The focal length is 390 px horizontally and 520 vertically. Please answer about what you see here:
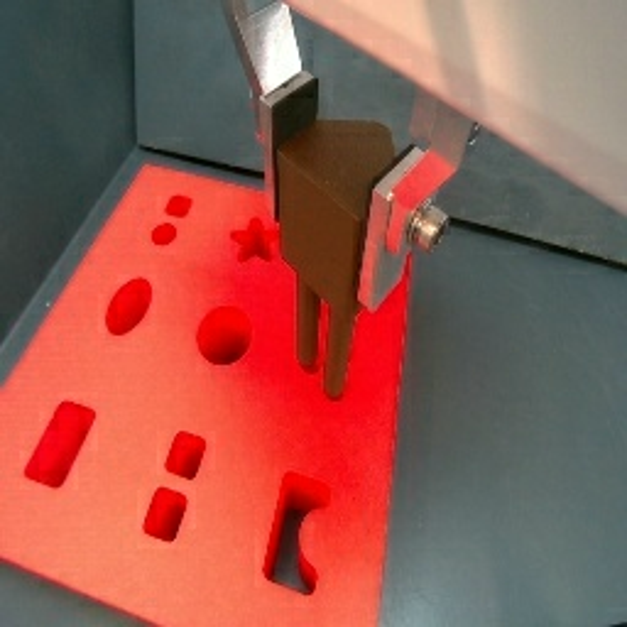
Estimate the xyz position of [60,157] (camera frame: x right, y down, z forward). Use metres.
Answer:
(-0.215, -0.104, 0.332)

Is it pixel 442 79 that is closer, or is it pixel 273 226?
pixel 442 79

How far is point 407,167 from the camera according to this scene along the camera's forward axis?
0.351ft

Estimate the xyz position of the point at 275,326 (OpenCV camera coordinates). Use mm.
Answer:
(-20, 5, 250)

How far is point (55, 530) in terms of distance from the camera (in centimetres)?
19.0

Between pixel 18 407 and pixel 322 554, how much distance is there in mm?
184

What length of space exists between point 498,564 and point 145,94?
441 millimetres

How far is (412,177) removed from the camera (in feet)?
0.339

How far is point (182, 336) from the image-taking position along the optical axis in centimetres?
24.5

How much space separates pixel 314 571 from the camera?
0.615 ft

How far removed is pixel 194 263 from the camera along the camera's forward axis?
273 millimetres

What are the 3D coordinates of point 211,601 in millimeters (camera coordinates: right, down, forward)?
(-44, 100, 177)

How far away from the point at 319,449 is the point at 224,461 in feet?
0.172

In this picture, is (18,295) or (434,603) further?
(18,295)

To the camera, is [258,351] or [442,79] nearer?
[442,79]

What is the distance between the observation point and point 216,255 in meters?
0.277

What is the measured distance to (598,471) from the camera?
0.260m

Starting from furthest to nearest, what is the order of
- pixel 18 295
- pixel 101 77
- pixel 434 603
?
pixel 101 77 → pixel 18 295 → pixel 434 603

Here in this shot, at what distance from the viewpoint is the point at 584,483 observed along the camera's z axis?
0.256 metres

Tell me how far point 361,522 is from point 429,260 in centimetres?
21.2

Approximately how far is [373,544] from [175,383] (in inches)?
5.16

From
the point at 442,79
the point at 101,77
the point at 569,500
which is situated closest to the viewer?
the point at 442,79

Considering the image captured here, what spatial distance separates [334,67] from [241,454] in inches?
11.34
